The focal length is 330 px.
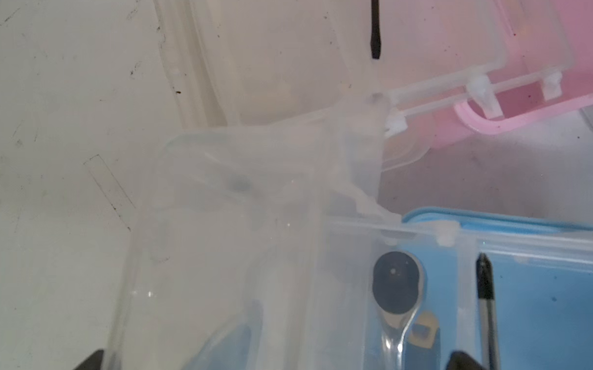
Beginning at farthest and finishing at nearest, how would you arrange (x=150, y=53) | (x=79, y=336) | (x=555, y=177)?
(x=555, y=177)
(x=150, y=53)
(x=79, y=336)

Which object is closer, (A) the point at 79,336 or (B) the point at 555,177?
(A) the point at 79,336

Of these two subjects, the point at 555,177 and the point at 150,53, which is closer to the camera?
the point at 150,53

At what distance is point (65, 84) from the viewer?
24.0 cm

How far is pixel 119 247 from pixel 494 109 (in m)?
0.27

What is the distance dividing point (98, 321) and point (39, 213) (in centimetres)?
8.3

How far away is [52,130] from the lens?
9.20 inches

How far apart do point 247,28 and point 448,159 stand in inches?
7.82

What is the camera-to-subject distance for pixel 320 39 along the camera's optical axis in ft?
0.92

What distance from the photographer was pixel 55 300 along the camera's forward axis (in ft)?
0.71

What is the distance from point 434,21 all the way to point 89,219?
1.072 feet

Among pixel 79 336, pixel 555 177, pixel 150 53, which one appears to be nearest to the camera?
pixel 79 336

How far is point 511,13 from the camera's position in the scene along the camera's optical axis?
1.043ft

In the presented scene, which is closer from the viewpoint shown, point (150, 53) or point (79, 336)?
point (79, 336)

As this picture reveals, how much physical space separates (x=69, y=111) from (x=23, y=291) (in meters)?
0.12

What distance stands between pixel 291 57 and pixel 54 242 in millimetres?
221

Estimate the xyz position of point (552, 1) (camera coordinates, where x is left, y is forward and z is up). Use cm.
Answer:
(-21.3, 28.3, 14.4)

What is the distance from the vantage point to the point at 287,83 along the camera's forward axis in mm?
269

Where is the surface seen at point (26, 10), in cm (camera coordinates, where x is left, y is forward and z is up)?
(21.0, 24.3, 12.7)

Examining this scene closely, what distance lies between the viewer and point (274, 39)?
273mm

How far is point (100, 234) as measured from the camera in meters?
0.23

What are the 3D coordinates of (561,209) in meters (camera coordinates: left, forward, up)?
(-0.231, 0.297, -0.020)

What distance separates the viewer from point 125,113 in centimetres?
24.4
